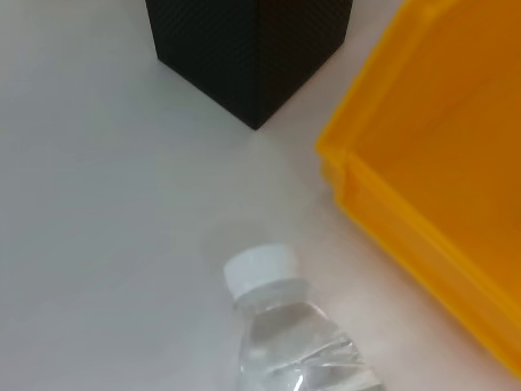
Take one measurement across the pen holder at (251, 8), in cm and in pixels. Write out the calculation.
Real size ≈ 9.6 cm
Opposite edges: (151, 28), (346, 28)
Size in pixels = 346 - 151 = 195 px
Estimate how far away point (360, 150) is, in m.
0.282
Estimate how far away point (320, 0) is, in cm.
30.0
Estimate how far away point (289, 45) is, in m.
0.307
